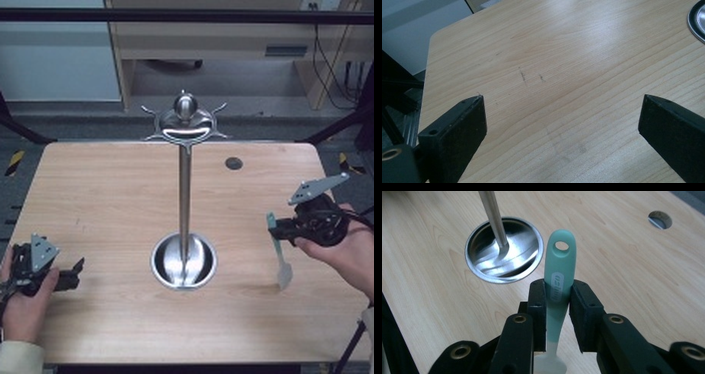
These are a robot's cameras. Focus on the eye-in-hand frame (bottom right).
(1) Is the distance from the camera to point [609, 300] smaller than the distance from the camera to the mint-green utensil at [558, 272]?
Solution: No
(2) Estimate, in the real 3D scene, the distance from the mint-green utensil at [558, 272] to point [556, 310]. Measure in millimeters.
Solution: 35 millimeters
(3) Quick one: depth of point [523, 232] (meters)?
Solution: 0.322 meters
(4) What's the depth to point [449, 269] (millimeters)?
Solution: 295 millimeters
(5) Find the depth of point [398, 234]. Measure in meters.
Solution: 0.322 meters
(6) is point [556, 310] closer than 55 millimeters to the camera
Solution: No
